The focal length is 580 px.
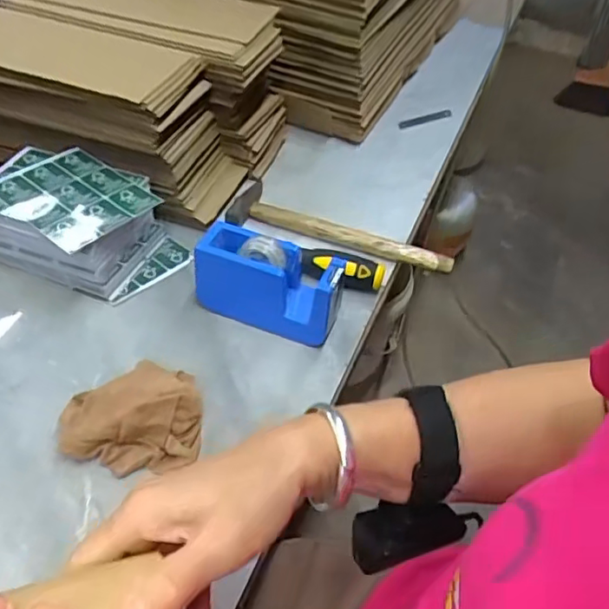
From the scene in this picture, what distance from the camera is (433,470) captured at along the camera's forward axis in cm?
32.6

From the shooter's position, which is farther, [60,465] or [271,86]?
[271,86]

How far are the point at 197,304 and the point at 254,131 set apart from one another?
30.0cm

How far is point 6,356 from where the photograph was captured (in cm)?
50.7

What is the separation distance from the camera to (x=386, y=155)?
0.74m

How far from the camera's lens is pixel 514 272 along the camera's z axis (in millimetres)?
1844

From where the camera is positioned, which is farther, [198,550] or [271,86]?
[271,86]

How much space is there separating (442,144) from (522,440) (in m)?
0.56

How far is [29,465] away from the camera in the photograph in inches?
17.36

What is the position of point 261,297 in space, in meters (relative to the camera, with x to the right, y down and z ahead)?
(-0.038, -0.006, 0.516)

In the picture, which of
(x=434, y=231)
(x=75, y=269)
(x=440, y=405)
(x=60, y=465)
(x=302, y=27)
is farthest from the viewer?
(x=434, y=231)

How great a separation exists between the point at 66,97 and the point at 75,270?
0.16 m

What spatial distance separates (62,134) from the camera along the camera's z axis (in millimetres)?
580

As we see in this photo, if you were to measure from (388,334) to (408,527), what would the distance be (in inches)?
31.22

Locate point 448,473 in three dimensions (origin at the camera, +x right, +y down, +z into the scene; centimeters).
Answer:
(8.2, 9.5, 32.6)

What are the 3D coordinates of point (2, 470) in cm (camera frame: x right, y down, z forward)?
(-22.9, 12.6, 43.8)

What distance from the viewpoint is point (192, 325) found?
53.9 cm

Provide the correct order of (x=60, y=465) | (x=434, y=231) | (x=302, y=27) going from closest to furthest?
(x=60, y=465), (x=302, y=27), (x=434, y=231)

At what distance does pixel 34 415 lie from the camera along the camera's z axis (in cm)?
47.1

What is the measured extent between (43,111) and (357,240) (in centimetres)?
33.5

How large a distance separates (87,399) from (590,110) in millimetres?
2180

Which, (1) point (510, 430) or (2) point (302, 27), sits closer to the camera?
(1) point (510, 430)

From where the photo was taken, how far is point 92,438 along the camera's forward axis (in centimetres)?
42.4
